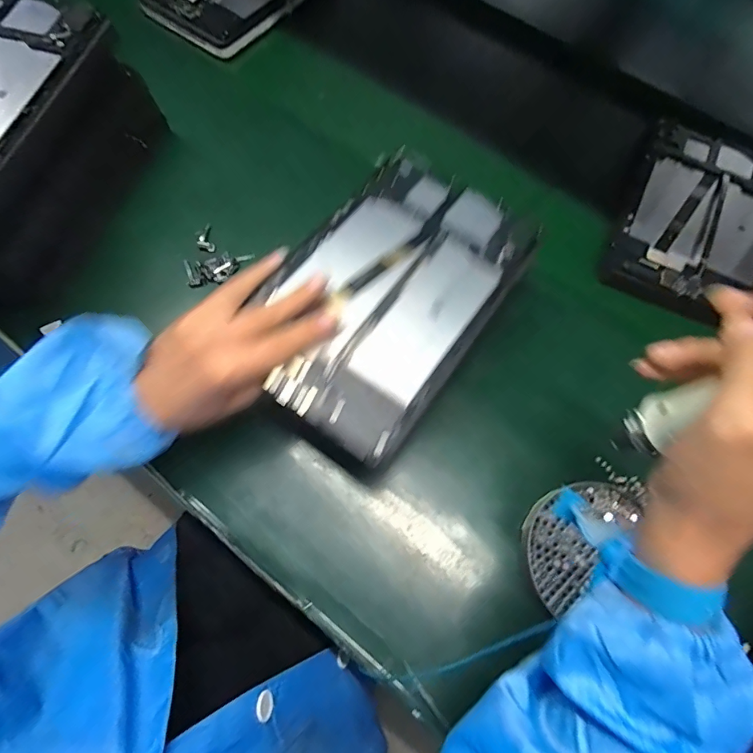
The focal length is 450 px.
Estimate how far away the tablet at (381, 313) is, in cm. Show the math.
Opposite edges: (470, 188), (298, 428)
Physical size ≈ 22.6 cm
Size in pixels = √((470 − 298)² + (428 − 188)²) = 295 px
Distance from the camera = focal length × physical size ÷ size in pixels = 450 × 22.6 ÷ 295 = 34.5 cm
